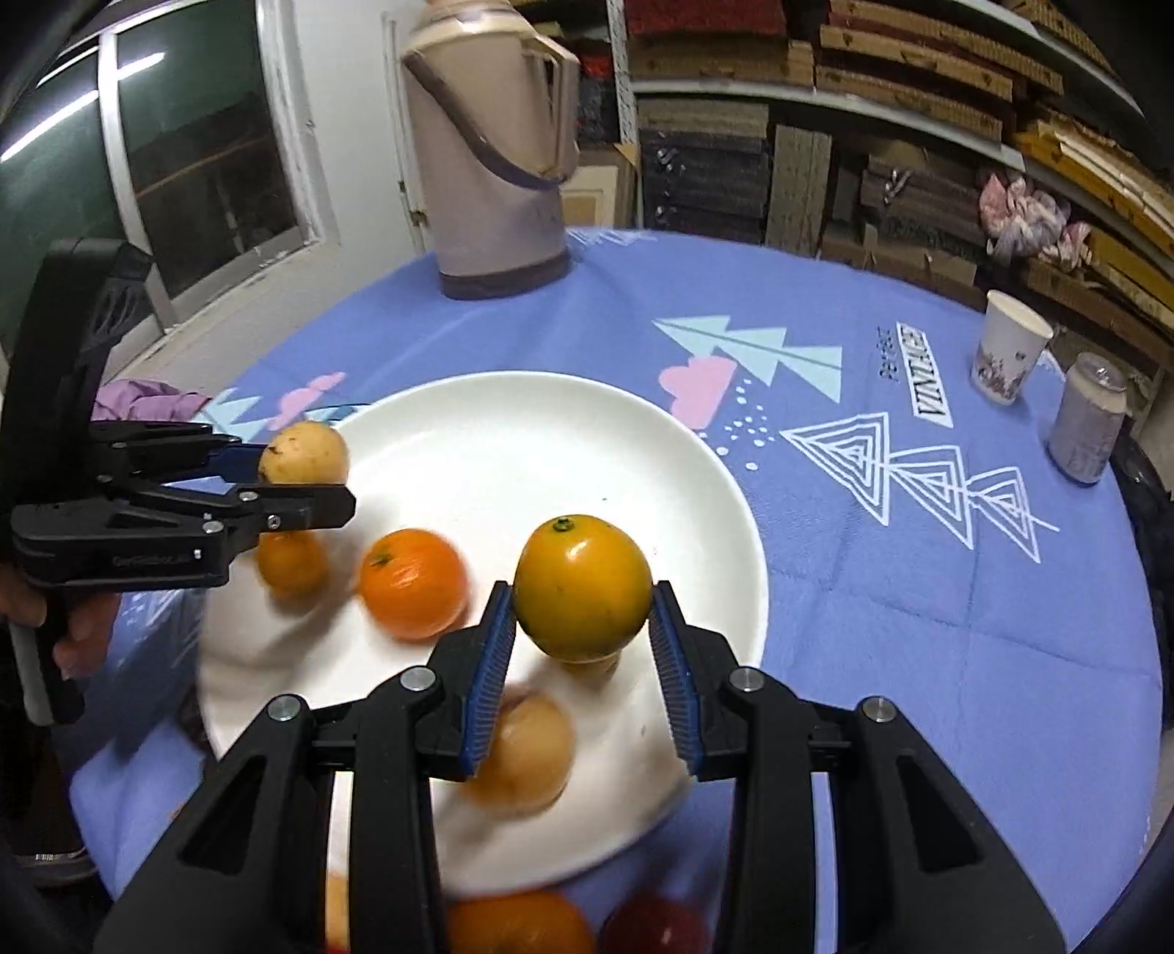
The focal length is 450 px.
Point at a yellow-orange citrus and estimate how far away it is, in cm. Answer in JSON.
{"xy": [582, 588], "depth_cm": 10.9}
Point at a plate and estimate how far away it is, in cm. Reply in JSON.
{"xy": [514, 426], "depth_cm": 25.5}
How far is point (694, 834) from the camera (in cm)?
11.8
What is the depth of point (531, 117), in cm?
33.6
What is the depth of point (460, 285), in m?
0.449
